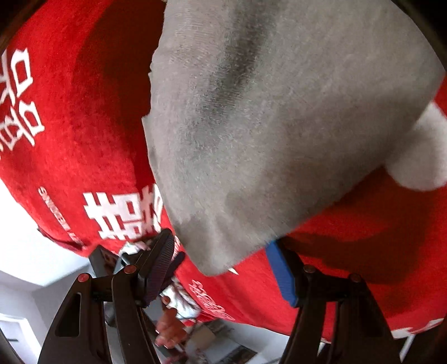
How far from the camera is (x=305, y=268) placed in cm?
7.5

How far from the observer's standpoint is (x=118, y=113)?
25.5 centimetres

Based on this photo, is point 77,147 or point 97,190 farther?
point 97,190

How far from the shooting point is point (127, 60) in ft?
0.599

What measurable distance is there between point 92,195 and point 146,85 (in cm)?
33.3

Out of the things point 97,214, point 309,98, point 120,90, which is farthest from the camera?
point 97,214

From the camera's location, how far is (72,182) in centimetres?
31.8

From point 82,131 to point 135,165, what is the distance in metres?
0.168

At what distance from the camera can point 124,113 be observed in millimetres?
264

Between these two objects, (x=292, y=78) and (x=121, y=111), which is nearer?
(x=292, y=78)

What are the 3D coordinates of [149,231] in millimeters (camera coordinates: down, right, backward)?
(189, -312, -693)

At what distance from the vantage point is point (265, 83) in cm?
7.8

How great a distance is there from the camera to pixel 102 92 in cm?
20.1

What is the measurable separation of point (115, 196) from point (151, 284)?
44.8 centimetres

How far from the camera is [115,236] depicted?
2.042ft

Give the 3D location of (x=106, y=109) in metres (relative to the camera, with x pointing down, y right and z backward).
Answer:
(-0.141, -0.200, -0.231)

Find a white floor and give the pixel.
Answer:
[24, 243]

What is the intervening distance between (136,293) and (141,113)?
0.319 metres
